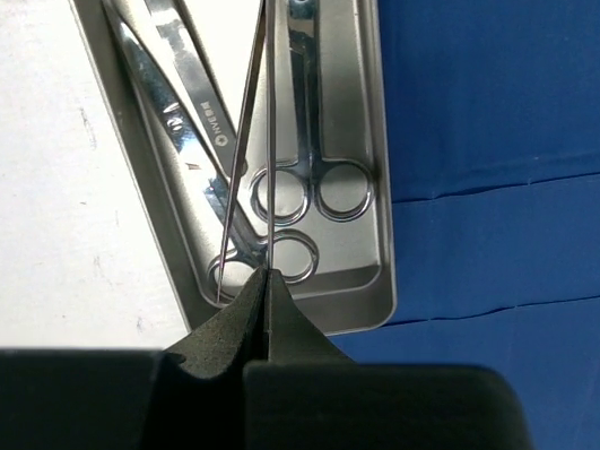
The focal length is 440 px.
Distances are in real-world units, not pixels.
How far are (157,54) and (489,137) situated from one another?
0.433 ft

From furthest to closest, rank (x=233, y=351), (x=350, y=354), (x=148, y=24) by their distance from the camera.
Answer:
(x=350, y=354) > (x=148, y=24) > (x=233, y=351)

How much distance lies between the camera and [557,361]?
0.237 metres

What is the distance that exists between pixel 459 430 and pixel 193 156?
0.532 ft

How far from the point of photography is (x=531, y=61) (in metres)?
0.165

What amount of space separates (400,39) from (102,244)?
0.503 feet

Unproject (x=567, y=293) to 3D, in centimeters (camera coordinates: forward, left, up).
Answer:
(21.6, -13.0, -3.3)

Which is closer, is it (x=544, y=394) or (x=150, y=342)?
(x=150, y=342)

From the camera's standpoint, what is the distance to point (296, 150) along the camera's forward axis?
0.179 metres

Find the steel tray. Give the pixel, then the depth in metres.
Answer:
[361,279], 0.208 metres

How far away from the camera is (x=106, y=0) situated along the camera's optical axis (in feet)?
0.494

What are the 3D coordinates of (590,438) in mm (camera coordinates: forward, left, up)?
(268, -174, -128)

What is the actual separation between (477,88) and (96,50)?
0.138 m

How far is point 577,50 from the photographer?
163mm

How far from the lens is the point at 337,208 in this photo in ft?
0.628

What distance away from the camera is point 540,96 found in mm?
171

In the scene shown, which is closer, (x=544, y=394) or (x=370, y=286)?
(x=370, y=286)

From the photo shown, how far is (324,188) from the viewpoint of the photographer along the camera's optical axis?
0.187m
